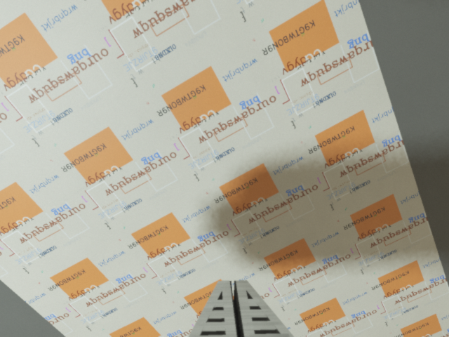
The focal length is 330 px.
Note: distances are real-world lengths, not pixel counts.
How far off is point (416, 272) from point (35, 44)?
0.227 metres

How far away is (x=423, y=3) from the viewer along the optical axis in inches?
5.29

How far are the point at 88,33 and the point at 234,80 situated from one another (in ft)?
0.197

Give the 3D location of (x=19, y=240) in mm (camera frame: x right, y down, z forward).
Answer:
(-101, 35, 157)

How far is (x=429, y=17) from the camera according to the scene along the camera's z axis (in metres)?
0.137

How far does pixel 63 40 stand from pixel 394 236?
188mm

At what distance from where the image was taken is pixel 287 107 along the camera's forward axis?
0.476 ft

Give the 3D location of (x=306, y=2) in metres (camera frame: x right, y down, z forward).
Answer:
(0.032, -0.065, 0.129)

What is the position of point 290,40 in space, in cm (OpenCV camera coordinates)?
(2.7, -5.2, 13.4)

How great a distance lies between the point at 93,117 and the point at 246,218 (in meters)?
0.087

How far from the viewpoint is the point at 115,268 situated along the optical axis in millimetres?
170

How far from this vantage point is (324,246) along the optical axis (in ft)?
0.590

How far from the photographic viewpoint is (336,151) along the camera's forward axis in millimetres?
157

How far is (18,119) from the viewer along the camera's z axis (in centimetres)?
13.4

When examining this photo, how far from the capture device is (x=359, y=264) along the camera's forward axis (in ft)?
0.617

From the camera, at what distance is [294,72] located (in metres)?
0.139
